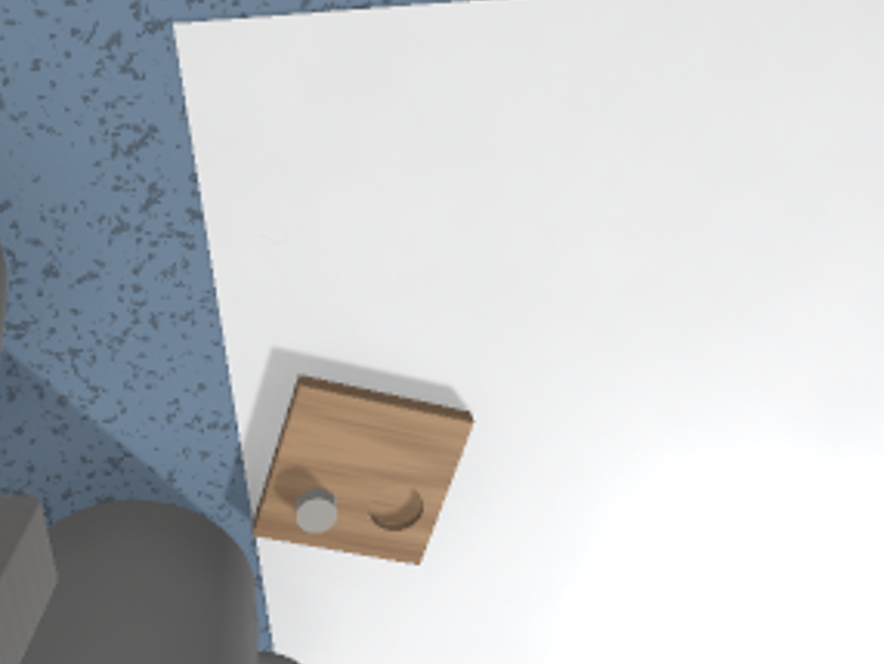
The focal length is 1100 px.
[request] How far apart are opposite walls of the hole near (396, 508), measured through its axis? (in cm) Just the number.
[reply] 2.1
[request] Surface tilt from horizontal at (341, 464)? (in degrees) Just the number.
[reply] 0
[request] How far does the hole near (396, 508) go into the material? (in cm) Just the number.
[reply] 0.4
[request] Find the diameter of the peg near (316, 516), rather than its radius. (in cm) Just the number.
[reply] 1.5
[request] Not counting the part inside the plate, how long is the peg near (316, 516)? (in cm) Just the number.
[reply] 0.7
